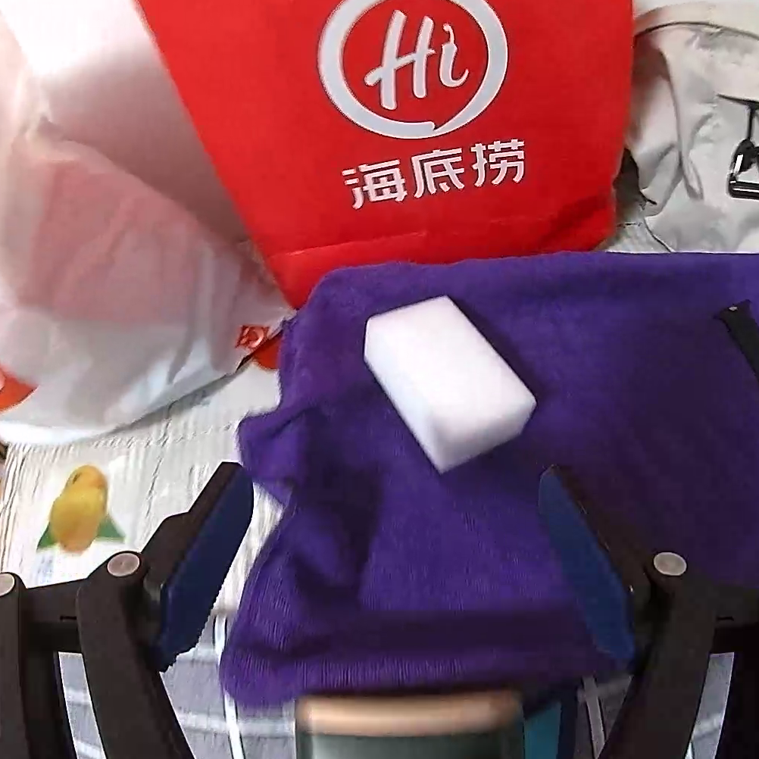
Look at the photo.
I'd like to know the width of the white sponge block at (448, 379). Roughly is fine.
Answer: Approx. 6 centimetres.
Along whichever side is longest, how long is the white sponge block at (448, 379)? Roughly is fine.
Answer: Approx. 9 centimetres.
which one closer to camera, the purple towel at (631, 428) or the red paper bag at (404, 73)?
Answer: The red paper bag.
